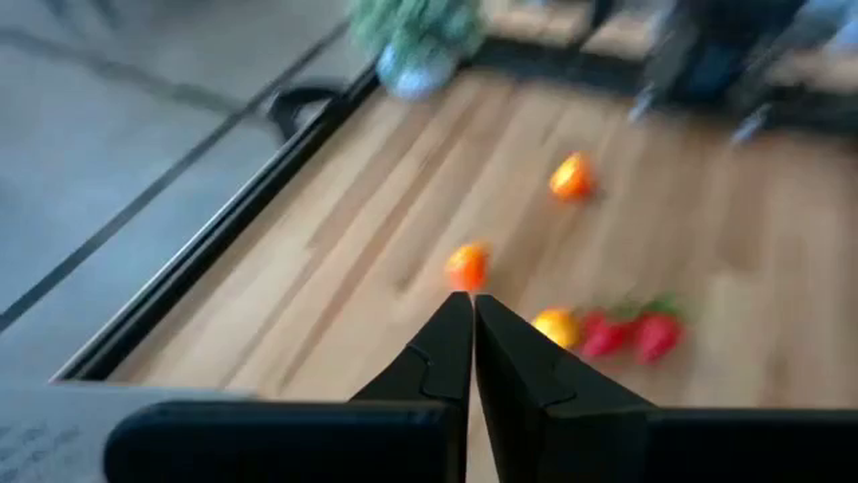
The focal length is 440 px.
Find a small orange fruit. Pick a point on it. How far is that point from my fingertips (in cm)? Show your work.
Where the fingertips would meet: at (471, 320), depth ≈ 11.0 cm
Small orange fruit: at (469, 260), depth ≈ 35.6 cm
Ahead = object depth − fingertip depth = 35.6 − 11.0 = 24.6 cm
Right of the fingertips ≈ 2.1 cm
Down from the fingertips ≈ -0.6 cm
Total distance = √(ahead² + right² + down²) = √(24.6² + 2.1² + (-0.6)²) = 24.7 cm
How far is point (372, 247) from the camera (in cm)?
40.7
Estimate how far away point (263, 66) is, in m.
2.312
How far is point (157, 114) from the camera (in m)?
2.112
